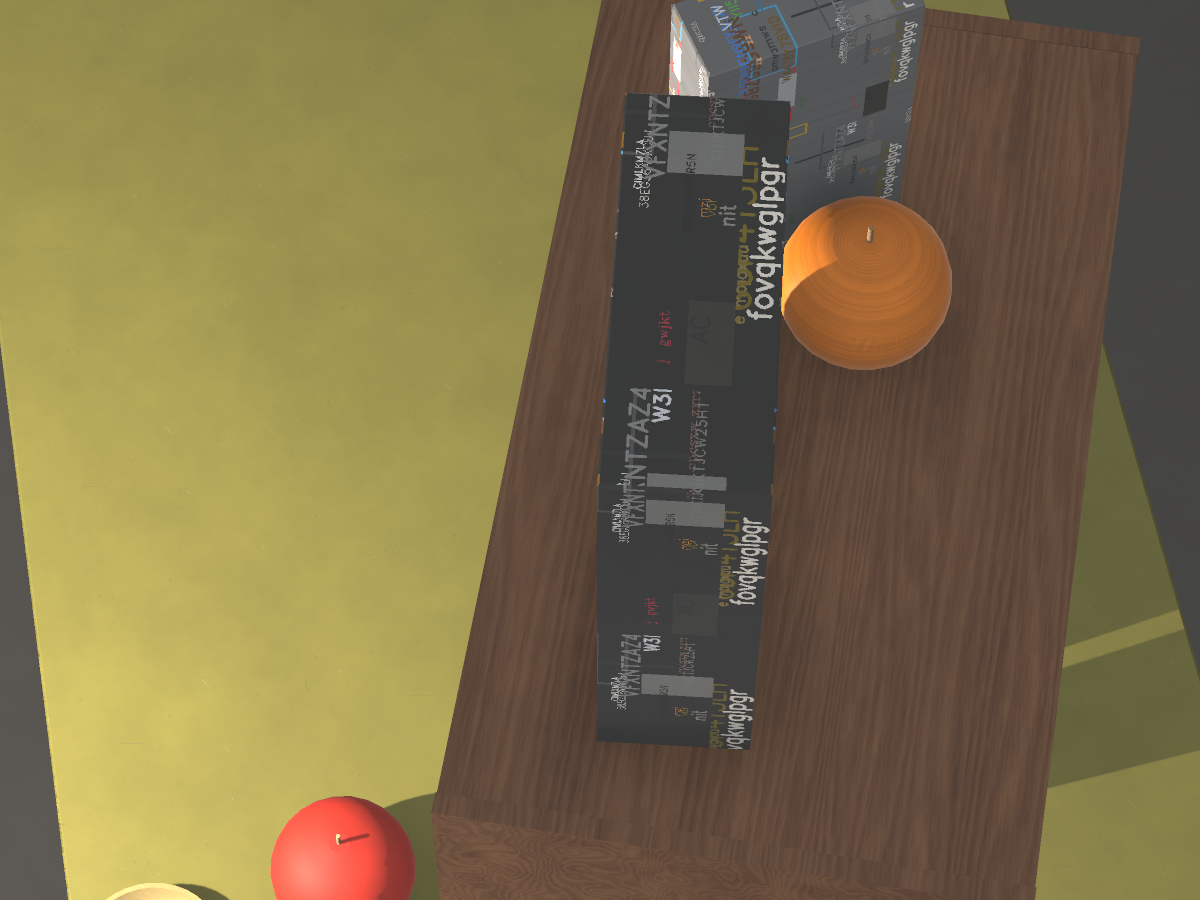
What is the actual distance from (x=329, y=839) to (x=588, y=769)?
0.627 metres

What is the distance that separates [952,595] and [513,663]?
18.6 cm

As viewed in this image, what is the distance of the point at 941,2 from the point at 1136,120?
2.872ft

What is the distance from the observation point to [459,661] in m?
2.253

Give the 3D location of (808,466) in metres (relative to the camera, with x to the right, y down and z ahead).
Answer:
(0.089, 0.007, 1.579)

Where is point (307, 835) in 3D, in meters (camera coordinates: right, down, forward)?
(-0.167, 0.220, 2.119)

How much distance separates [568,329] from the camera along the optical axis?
5.286 ft

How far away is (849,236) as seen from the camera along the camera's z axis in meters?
1.554

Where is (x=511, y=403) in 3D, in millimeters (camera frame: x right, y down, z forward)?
(-56, -29, 2339)

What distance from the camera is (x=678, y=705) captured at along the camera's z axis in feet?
4.860

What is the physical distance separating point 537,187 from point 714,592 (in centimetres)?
105.3

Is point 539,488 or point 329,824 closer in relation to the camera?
point 539,488

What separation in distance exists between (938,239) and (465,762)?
0.982 feet

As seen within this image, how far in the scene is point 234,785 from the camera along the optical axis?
7.263 ft

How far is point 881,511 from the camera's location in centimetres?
156.9

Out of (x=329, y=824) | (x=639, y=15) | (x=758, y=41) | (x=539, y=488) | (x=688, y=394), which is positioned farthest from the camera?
(x=329, y=824)

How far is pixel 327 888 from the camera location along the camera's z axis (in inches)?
82.95

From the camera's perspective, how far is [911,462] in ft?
5.183

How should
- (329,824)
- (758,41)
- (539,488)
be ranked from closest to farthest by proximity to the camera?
1. (758,41)
2. (539,488)
3. (329,824)

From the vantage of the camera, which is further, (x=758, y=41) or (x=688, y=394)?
(x=758, y=41)

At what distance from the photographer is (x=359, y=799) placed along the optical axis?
7.037 feet

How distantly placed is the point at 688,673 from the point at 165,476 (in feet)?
3.001

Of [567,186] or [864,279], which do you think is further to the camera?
[567,186]
